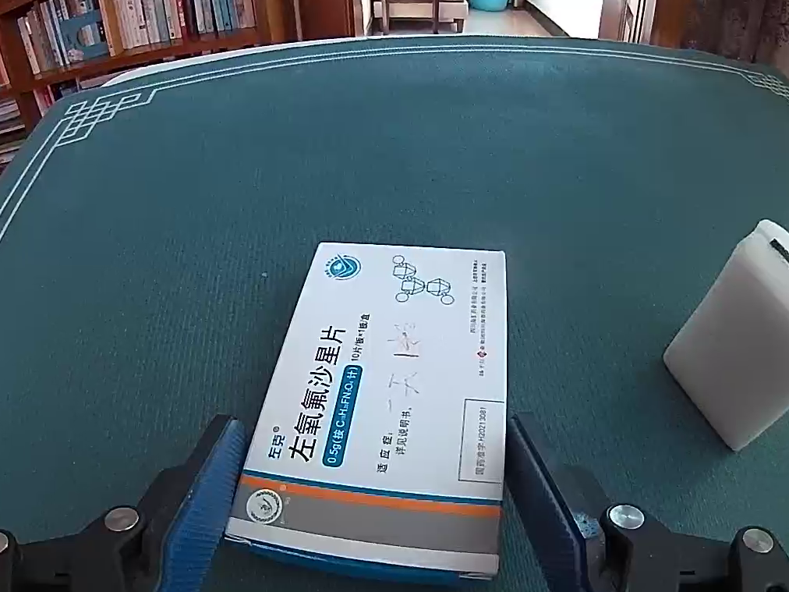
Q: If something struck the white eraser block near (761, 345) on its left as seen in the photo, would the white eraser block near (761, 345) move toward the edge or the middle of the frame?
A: The edge.
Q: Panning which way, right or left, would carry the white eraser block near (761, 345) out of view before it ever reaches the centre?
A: Left.
